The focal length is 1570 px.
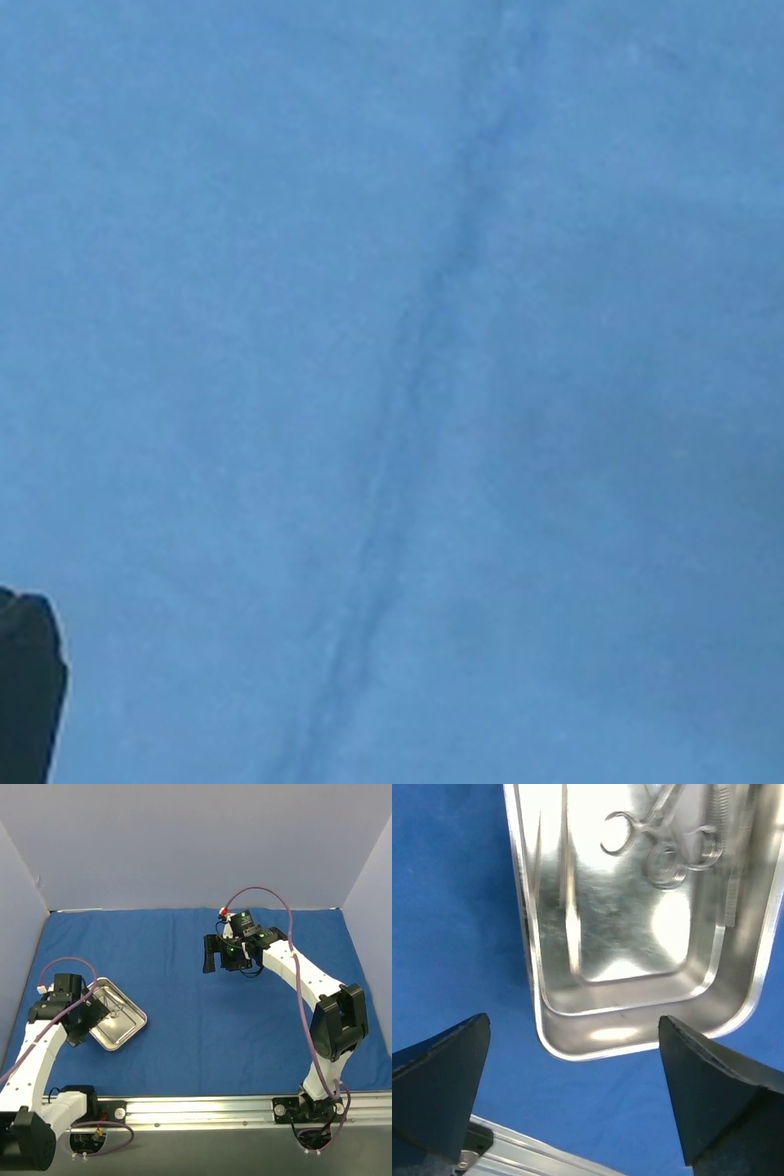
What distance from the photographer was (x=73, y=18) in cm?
30.2

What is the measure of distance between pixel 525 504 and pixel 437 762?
0.196 feet

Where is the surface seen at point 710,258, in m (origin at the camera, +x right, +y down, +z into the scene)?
(0.055, -0.023, 0.266)

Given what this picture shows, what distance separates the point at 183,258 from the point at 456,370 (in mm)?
59

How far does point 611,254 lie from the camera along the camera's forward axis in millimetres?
273

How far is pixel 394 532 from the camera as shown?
30.4 cm

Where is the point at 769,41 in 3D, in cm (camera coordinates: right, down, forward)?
(6.2, -5.8, 25.4)

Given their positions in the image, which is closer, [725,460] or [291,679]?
[725,460]

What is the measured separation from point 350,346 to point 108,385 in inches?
2.18

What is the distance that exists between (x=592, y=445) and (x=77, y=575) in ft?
0.393

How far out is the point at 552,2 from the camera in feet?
0.873

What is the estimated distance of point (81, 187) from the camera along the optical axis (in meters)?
0.311

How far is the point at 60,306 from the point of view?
320 millimetres

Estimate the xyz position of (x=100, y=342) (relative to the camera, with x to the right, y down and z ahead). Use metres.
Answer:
(-0.058, -0.010, 0.319)

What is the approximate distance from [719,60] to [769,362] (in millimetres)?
52

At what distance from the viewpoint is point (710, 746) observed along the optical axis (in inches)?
11.37

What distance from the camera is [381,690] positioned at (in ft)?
1.030

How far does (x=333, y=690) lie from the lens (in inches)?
12.52

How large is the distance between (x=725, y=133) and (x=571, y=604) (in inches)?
3.63
